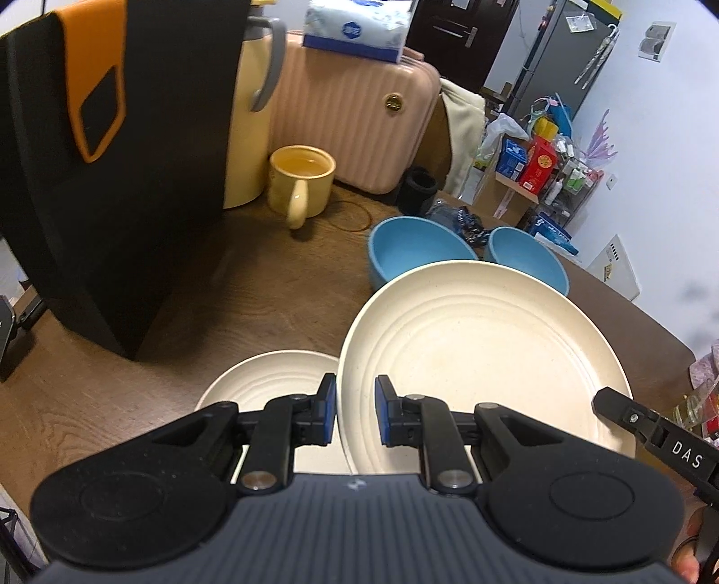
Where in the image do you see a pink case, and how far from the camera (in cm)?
(355, 130), 47.0 cm

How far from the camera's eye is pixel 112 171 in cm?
18.5

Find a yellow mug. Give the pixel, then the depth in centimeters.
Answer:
(301, 186), 42.0 centimeters

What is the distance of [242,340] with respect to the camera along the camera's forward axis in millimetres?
347

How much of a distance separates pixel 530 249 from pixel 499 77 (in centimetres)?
432.9

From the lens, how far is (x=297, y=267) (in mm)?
428

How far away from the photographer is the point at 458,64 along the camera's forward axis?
3.461 metres

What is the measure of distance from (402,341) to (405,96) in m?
0.381

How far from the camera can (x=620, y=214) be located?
1265mm

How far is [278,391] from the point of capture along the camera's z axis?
310 mm

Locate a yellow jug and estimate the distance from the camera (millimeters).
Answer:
(245, 134), 378 millimeters

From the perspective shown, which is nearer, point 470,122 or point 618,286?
point 470,122

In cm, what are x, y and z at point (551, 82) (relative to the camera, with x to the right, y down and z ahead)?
(160.2, -181.0, 200.6)

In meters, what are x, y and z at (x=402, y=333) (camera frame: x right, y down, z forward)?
(0.026, 0.019, 0.193)

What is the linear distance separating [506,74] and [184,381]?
187.56 inches

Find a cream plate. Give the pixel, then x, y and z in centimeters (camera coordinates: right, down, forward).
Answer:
[264,381], at (-9.0, 7.8, 30.9)

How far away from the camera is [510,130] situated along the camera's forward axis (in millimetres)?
1806

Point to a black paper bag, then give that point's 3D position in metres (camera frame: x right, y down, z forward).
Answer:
(104, 179), at (-0.183, -0.087, 0.180)

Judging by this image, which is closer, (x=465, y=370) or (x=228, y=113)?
(x=465, y=370)

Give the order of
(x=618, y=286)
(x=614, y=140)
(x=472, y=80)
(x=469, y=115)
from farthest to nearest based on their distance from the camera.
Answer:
(x=472, y=80) → (x=614, y=140) → (x=618, y=286) → (x=469, y=115)

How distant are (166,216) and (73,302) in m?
0.127

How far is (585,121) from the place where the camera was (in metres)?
1.890
